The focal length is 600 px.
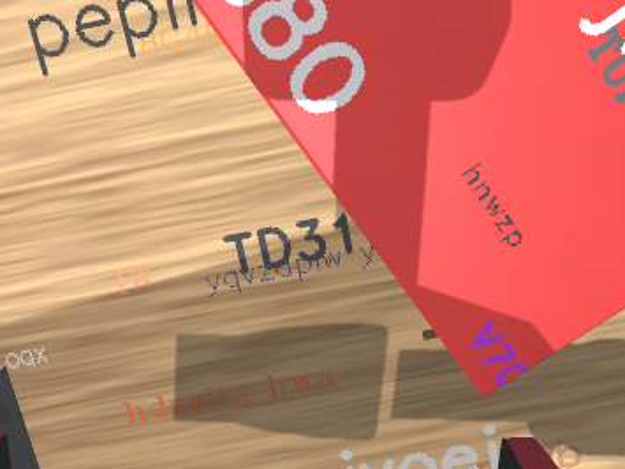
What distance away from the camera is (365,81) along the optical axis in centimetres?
10.1

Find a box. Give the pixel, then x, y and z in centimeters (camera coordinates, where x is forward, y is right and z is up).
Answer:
[497,89], at (10.1, 3.1, 2.4)

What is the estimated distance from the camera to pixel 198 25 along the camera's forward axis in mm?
129

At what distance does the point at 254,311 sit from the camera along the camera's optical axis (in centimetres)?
14.7

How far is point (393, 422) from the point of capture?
15.5cm

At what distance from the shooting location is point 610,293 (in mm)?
112

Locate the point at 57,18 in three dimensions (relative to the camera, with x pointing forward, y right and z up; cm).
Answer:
(12.8, -5.6, 4.7)

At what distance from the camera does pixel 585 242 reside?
0.11 metres

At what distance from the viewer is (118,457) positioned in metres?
0.16

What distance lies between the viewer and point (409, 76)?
0.330 ft

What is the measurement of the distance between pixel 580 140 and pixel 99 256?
0.347 feet

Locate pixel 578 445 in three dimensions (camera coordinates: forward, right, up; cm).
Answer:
(15.8, 6.7, -5.3)
